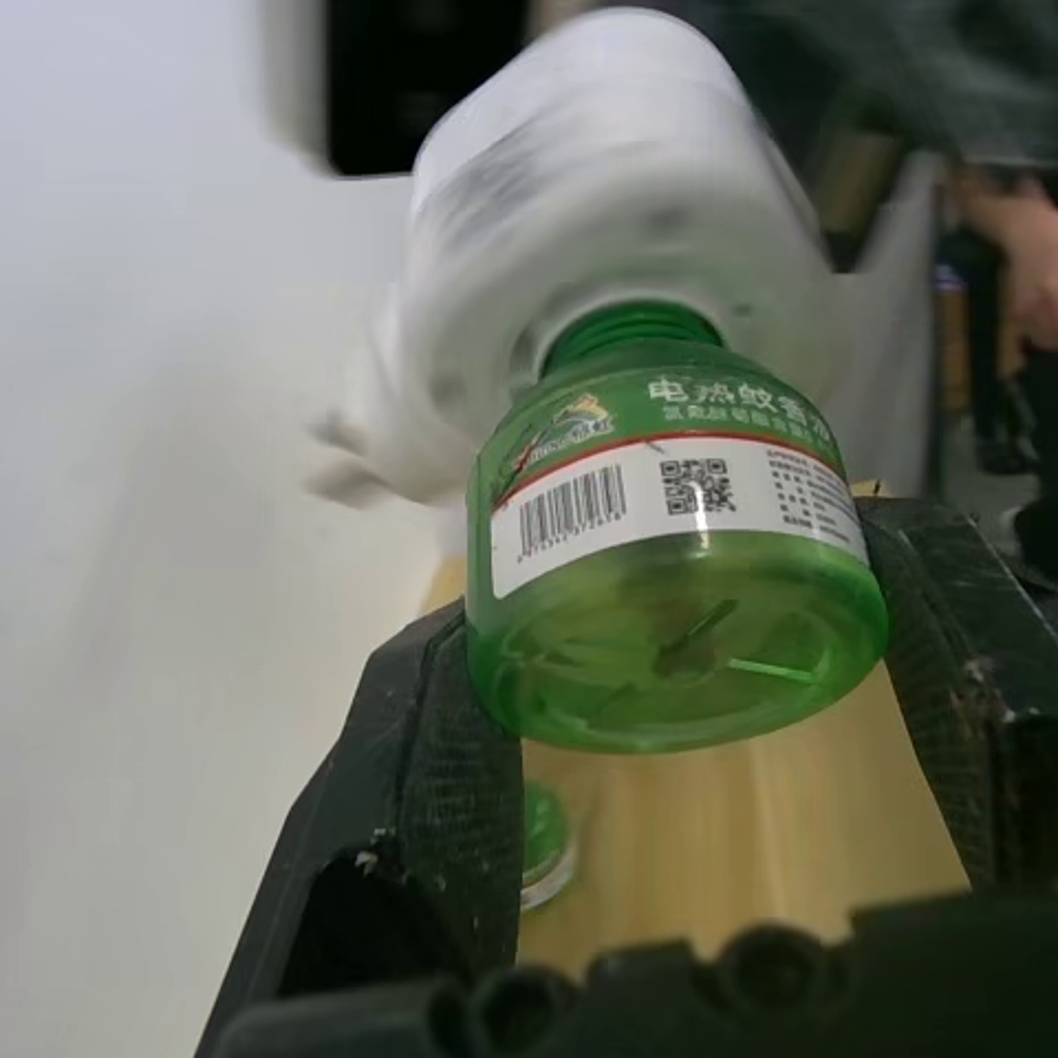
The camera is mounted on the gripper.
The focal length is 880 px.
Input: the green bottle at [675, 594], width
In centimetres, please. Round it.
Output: 4cm
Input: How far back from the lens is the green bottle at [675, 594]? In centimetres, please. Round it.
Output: 7cm
